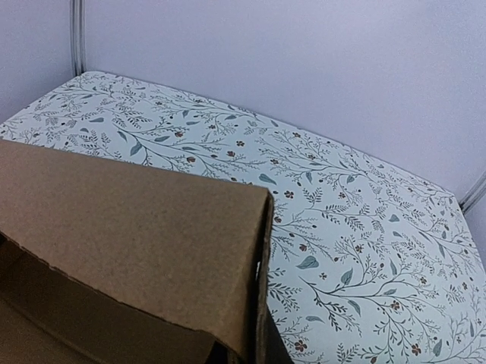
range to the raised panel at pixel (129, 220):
2.3 inches.
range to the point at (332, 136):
23.0 inches.
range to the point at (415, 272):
13.7 inches.
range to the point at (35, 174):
3.0 inches.
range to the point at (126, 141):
16.7 inches.
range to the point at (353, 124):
21.8 inches.
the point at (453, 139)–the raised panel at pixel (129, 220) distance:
27.5 inches.
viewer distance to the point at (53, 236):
2.1 inches.
